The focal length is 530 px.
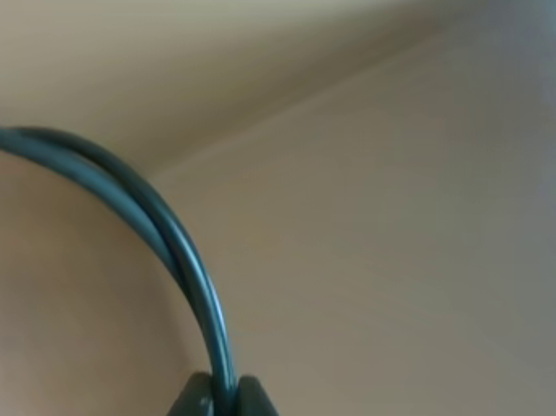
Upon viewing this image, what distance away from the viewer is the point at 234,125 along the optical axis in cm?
92.9

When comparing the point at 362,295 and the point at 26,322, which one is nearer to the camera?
the point at 26,322

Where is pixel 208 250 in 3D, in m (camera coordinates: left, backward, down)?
(0.128, -0.948, 0.076)

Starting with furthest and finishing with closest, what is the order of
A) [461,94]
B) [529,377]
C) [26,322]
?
[461,94], [529,377], [26,322]

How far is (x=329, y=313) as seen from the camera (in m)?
0.873

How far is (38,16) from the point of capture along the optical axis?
1.741 feet

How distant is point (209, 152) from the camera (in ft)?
3.132

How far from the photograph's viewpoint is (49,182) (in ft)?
2.489

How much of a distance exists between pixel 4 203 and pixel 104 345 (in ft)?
0.777

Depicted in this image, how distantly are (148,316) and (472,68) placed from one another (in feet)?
2.205

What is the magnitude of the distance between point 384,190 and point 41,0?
0.586 metres

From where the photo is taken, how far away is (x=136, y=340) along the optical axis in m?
0.796

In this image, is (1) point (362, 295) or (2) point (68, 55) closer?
(2) point (68, 55)

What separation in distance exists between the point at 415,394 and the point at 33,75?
706mm

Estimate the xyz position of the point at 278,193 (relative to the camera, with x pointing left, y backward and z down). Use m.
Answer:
(0.003, -0.929, -0.025)

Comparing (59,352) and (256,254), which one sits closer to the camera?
(59,352)

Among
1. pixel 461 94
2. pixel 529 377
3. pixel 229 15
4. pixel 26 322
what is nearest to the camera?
pixel 26 322

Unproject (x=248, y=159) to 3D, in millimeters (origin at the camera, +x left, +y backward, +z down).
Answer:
(55, -950, -87)

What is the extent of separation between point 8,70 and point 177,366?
543 millimetres

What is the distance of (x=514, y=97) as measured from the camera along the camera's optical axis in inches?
34.27

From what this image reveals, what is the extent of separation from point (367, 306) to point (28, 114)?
584mm

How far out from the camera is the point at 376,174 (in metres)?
0.894

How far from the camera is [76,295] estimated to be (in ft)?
2.305
